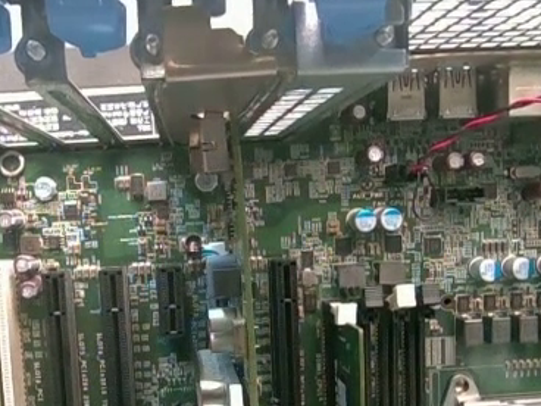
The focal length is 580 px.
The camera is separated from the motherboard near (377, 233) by 22 cm.
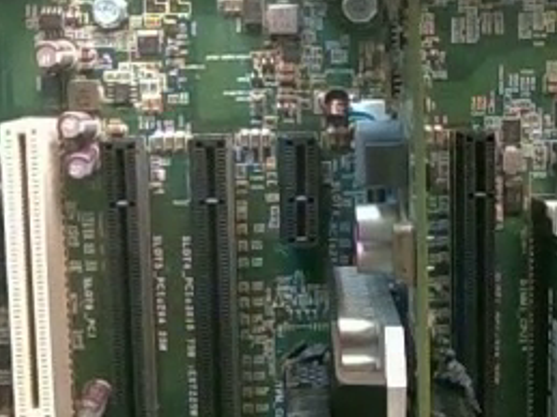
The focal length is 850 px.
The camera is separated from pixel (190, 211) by 20 cm.
